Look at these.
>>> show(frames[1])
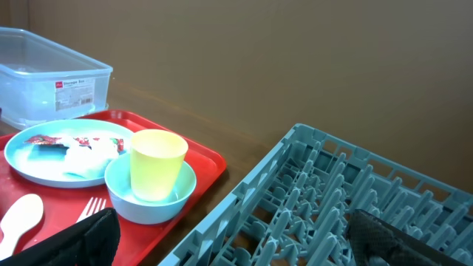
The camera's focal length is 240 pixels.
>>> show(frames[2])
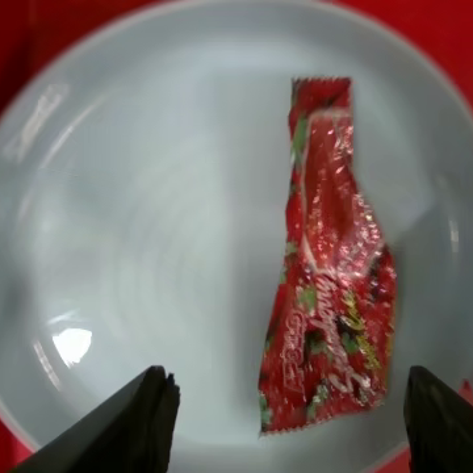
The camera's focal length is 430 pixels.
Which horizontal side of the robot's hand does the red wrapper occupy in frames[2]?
right
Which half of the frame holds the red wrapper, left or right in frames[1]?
left
